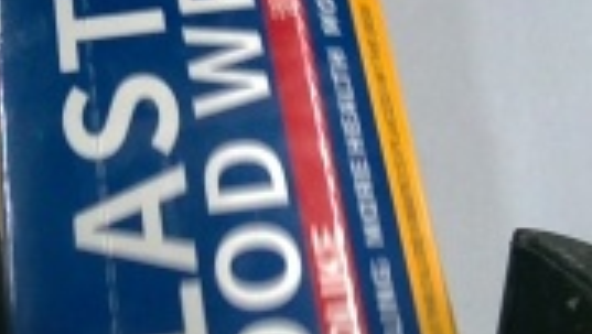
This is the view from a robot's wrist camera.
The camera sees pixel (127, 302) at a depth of 8.1 centimeters.
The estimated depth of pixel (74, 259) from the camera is 8.2 centimeters.
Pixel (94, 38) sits 9.2 centimeters from the camera.
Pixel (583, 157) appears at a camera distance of 21.1 centimeters.
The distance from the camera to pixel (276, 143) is 9.0 centimeters.
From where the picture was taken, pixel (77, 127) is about 8.7 centimeters away.
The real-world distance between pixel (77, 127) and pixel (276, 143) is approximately 2.5 centimeters.
